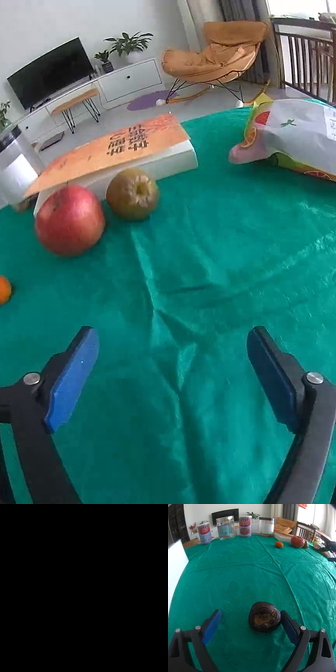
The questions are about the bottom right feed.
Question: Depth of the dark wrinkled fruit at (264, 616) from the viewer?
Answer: Around 89 millimetres.

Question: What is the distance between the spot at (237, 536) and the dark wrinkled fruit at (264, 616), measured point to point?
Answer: The distance is about 433 millimetres.

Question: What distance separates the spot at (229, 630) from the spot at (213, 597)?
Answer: I'd say 64 millimetres.

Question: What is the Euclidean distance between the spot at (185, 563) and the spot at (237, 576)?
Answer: Around 214 millimetres.

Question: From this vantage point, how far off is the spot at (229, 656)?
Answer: I'd estimate 73 millimetres.

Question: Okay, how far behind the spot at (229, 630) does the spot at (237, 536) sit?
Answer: Around 268 millimetres deeper.

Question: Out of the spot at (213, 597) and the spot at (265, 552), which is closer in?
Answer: the spot at (213, 597)

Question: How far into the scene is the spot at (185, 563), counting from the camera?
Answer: Roughly 198 millimetres.

